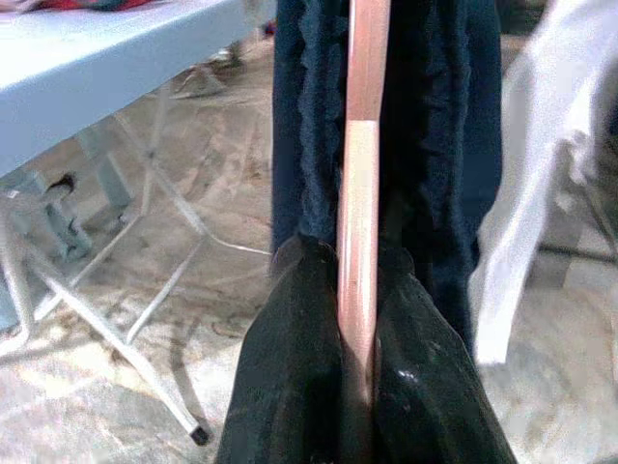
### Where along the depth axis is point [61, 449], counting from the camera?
0.754 metres.

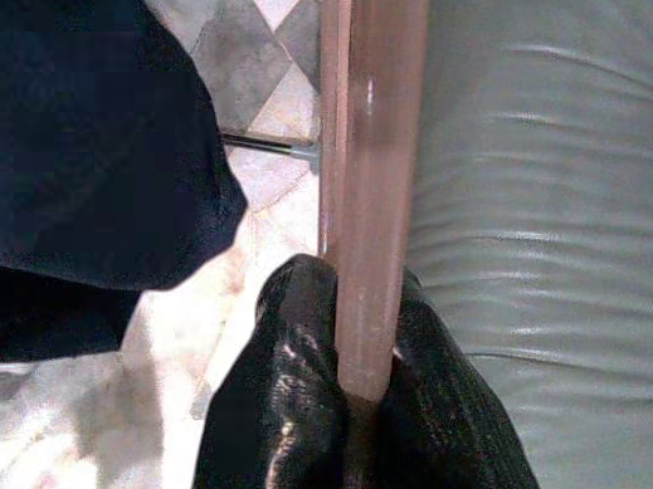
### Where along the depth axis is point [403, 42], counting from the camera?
0.059 metres.

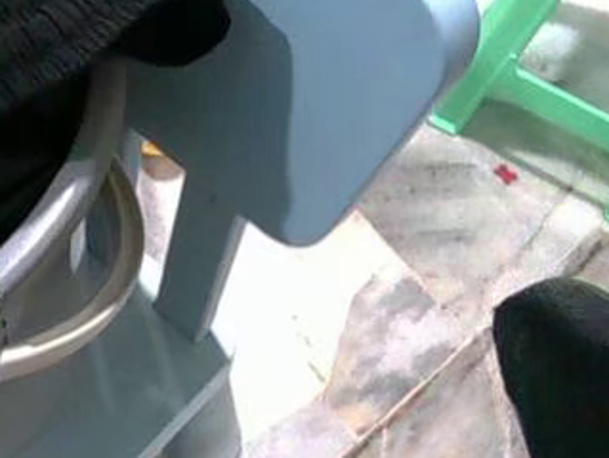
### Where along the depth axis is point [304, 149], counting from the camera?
0.374 metres.

